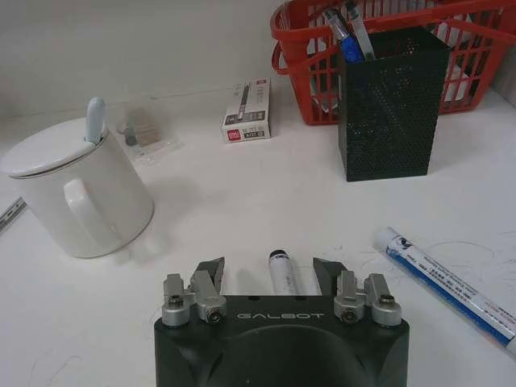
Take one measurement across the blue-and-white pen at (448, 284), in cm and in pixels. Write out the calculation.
Physical span ≈ 1.6 cm
Edges: (440, 295), (456, 275)
Span in pixels = √((456 − 440)² + (295 − 275)²) = 26 px
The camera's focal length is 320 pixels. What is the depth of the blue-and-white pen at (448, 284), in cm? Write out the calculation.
Distance = focal length × physical span / span in pixels = 320 × 1.6 / 26 = 19.7 cm
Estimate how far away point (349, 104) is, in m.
0.25
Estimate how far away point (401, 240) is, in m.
0.21
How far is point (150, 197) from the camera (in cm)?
31.5
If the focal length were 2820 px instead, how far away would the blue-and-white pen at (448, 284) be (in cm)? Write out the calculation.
Distance = focal length × physical span / span in pixels = 2820 × 1.6 / 26 = 173.5 cm
